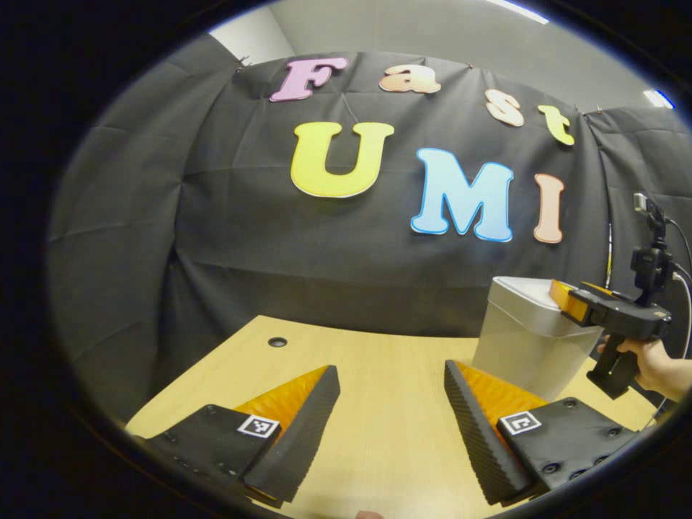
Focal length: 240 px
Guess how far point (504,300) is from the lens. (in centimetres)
34.2

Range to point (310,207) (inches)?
28.6

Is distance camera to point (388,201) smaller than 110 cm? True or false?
true

